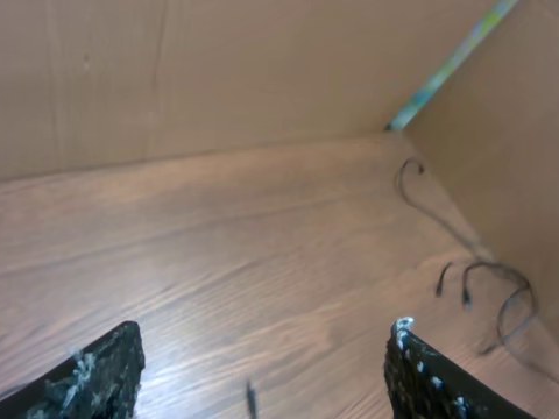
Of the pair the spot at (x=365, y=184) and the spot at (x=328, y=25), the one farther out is the spot at (x=365, y=184).
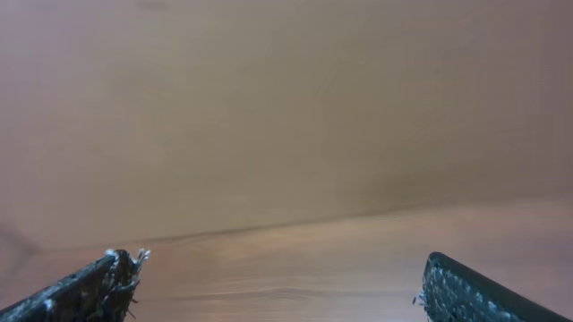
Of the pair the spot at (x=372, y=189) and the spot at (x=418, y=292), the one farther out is the spot at (x=372, y=189).
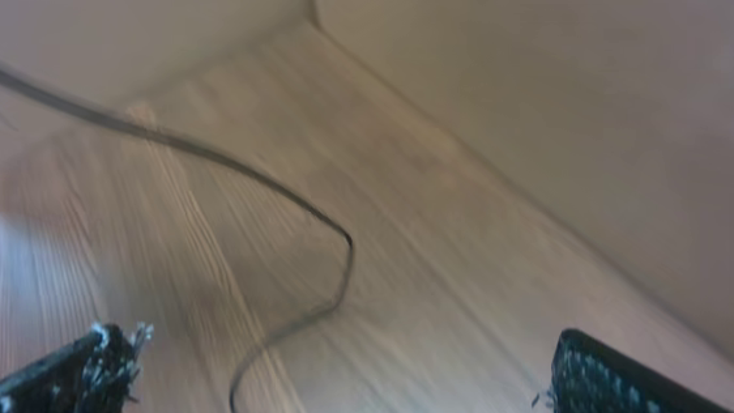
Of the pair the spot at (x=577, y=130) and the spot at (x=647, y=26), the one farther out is the spot at (x=577, y=130).
